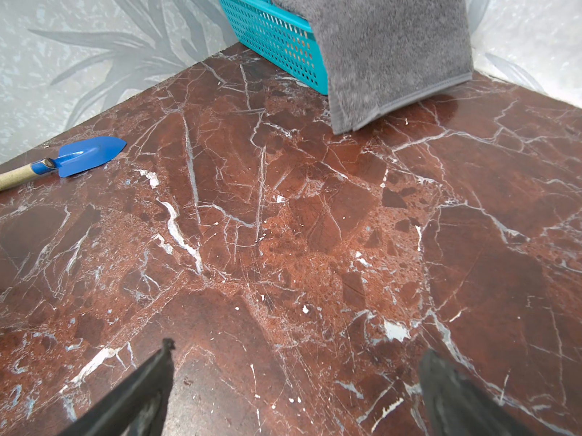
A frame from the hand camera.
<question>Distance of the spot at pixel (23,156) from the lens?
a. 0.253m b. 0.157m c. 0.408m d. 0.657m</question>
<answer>c.</answer>
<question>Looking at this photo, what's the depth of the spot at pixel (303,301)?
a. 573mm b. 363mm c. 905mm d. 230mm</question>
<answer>d.</answer>
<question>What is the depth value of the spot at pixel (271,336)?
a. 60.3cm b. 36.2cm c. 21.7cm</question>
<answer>c.</answer>
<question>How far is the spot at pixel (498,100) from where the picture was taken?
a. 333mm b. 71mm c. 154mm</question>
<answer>a.</answer>
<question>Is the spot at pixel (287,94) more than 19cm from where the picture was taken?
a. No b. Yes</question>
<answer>b.</answer>
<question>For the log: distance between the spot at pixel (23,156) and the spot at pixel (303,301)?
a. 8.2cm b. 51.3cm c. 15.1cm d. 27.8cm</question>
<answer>b.</answer>
